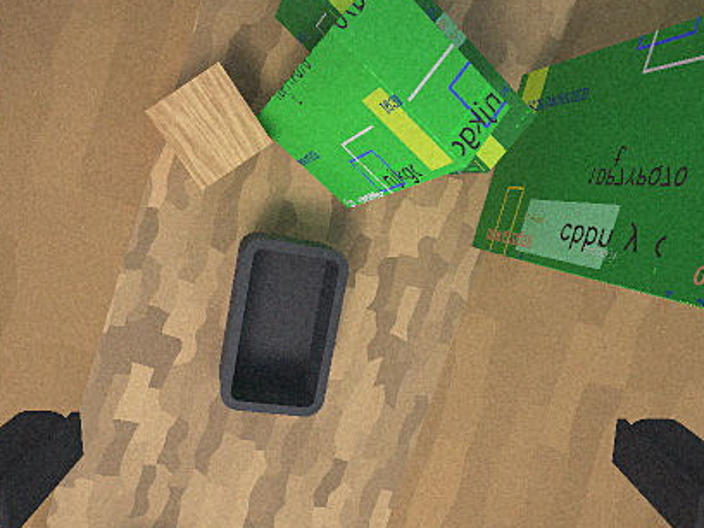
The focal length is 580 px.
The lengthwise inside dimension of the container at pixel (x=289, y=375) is 82 millimeters.
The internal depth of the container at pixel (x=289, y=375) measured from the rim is 35 millimeters.
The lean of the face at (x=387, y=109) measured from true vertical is 14 deg.
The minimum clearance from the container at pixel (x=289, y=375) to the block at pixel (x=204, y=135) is 35 millimeters.
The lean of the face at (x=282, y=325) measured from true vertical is 90 deg.
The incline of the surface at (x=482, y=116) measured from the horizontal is 14 deg.
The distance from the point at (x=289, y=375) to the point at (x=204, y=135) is 147 millimeters.
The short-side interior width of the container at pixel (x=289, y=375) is 46 millimeters.
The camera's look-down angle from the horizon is 74 deg.
